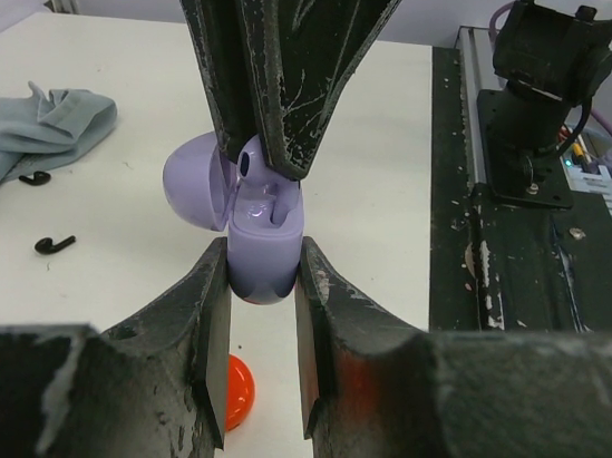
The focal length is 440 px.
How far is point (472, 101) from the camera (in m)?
0.529
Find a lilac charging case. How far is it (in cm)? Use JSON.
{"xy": [215, 193], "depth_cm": 11.0}
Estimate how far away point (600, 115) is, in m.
0.465
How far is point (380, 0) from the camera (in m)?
0.115
